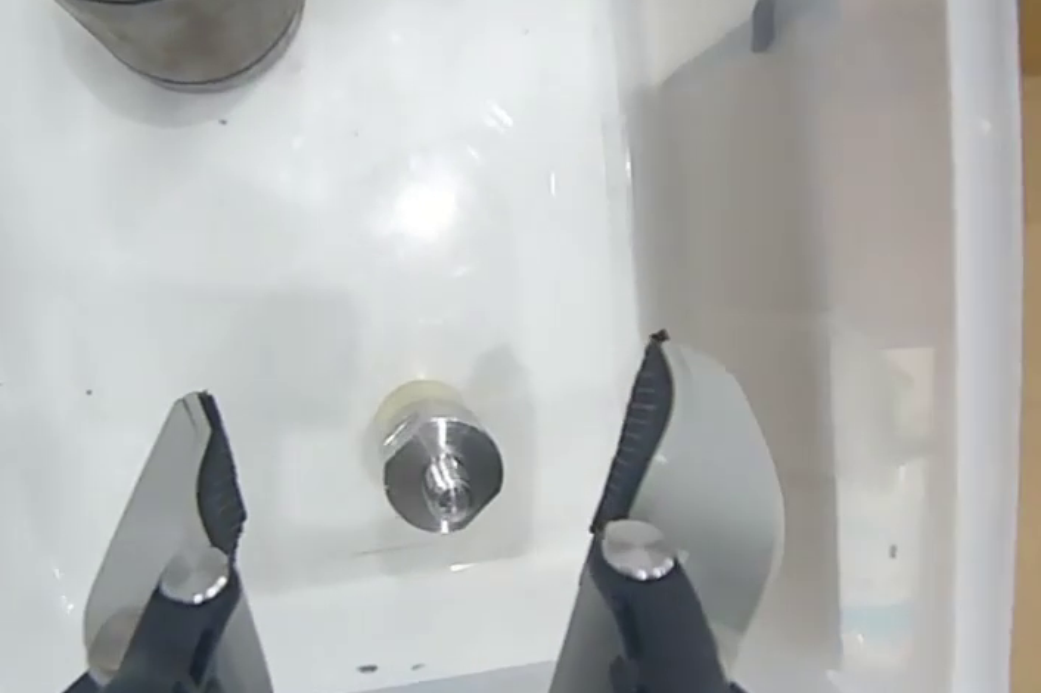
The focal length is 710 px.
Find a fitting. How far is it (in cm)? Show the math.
Location: (440, 472)
Opposite edges: (385, 492), (478, 422)
Apparent size = sqrt((478 - 385)^2 + (492 - 422)^2) = 116 px
Real size ≈ 2.5 cm
Depth = focal length * real size / apparent size = 710 * 2.5 / 116 = 15.3 cm
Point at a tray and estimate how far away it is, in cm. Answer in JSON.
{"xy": [791, 86], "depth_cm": 12.2}
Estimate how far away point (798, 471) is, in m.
0.136
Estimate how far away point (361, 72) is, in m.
0.172
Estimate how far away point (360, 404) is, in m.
0.185
